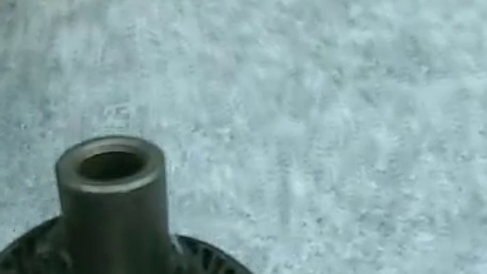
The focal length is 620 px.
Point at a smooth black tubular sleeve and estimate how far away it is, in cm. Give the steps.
Position in the image: (117, 262)
Endpoints: (68, 251), (170, 236)
Size in the image = sqrt((170 - 68)**2 + (251 - 236)**2) = 103 px
Actual size ~ 1.8 cm
Distance = focal length * actual size / size in the image = 620 * 1.8 / 103 = 10.8 cm
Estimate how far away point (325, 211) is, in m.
0.166
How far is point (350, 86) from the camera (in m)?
0.172
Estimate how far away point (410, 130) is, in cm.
17.0
